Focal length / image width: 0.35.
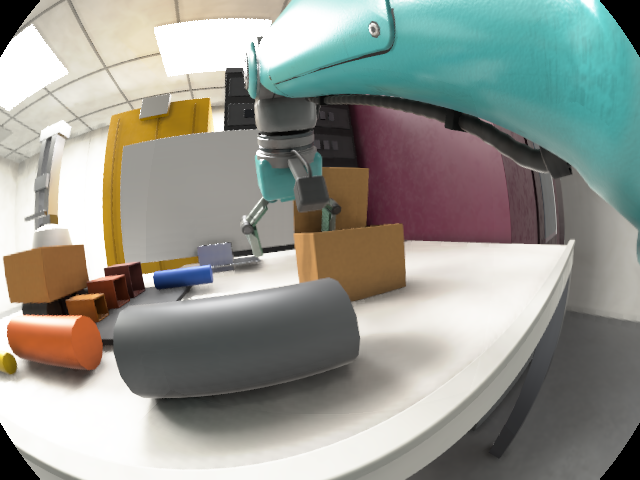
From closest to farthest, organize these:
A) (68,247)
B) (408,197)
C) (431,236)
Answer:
(68,247)
(431,236)
(408,197)

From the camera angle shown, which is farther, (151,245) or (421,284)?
(151,245)

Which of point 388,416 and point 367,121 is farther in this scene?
point 367,121

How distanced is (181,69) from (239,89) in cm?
253.9

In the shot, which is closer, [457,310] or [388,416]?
[388,416]

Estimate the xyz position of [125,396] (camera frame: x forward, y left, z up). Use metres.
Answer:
(0.081, 0.132, -0.106)

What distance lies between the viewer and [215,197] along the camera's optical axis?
2.005ft

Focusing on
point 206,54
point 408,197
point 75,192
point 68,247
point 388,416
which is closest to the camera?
point 388,416

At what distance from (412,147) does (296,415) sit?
931 mm

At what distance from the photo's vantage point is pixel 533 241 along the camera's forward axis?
580 millimetres

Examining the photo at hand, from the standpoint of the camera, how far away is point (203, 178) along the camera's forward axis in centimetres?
59.5

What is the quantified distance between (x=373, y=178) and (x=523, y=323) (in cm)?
105.6

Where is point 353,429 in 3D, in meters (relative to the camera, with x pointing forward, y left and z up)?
(0.078, -0.016, -0.091)

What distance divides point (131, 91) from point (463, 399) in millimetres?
4369

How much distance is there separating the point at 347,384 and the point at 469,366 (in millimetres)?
73

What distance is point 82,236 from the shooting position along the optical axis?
2.44 metres

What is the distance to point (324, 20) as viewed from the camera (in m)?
0.04

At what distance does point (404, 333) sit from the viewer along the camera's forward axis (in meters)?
0.17

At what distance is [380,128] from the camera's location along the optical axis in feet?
3.14

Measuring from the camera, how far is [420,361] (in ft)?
0.41

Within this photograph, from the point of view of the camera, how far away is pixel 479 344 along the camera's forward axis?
12.2 cm

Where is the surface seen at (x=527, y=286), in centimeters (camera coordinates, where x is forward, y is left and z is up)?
(18.9, -26.2, -5.9)
